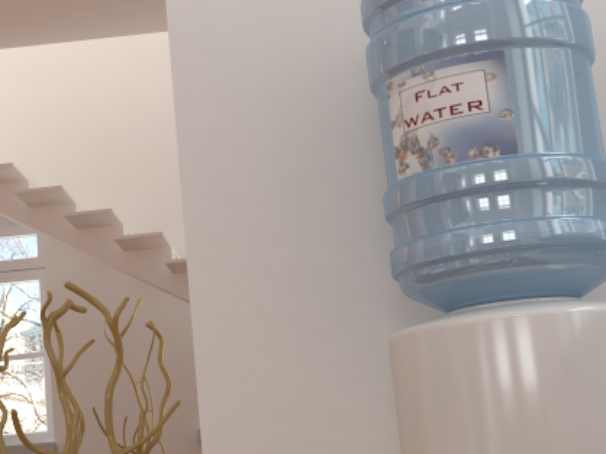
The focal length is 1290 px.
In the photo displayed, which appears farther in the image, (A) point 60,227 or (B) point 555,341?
(A) point 60,227

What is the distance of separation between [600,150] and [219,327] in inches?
29.7

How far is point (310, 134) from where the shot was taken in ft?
7.95

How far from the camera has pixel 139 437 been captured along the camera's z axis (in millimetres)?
2561

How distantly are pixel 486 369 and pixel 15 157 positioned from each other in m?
7.52

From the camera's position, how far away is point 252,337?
7.73ft

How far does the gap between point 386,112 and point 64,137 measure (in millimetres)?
7171

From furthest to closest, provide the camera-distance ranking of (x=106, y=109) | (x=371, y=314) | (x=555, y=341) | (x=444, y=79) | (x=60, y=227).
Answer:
(x=106, y=109), (x=60, y=227), (x=371, y=314), (x=444, y=79), (x=555, y=341)

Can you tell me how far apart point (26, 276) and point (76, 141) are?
1047mm

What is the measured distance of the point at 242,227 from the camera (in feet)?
7.85

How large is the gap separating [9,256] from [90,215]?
3.43 m

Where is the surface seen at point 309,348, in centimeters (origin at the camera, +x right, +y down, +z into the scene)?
(1, 22, 235)

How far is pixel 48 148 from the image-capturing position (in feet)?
29.6

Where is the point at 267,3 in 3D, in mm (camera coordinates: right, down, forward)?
(-69, -432, 2472)

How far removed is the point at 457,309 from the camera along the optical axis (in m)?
2.06

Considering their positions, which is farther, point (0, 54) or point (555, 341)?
point (0, 54)

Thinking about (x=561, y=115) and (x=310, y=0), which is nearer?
(x=561, y=115)

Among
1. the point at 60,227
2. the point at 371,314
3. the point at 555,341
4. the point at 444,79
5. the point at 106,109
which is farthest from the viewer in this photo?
the point at 106,109

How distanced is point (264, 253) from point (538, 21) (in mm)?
684

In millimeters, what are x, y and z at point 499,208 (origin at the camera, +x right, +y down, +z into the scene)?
(295, -29, 1957)

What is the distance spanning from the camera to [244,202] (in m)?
2.40

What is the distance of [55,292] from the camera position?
883 cm

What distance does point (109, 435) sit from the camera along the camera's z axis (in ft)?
8.40
